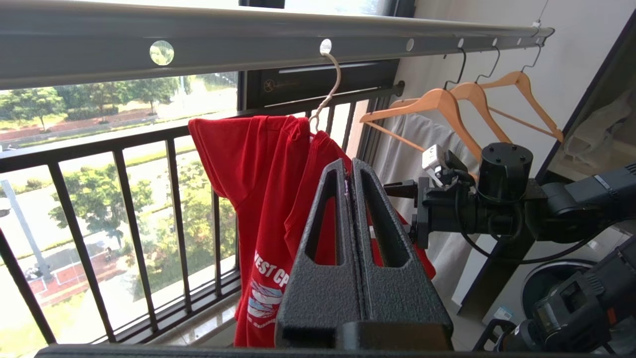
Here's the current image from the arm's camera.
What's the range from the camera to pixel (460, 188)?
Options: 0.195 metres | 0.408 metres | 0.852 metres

0.408 metres

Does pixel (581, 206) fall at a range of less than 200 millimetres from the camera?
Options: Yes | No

No

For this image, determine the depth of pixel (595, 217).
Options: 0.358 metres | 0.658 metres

0.358 metres

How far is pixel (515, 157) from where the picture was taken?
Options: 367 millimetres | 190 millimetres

367 millimetres

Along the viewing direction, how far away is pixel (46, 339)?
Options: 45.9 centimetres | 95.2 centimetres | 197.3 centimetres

95.2 centimetres

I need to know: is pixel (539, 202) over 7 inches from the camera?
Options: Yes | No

Yes

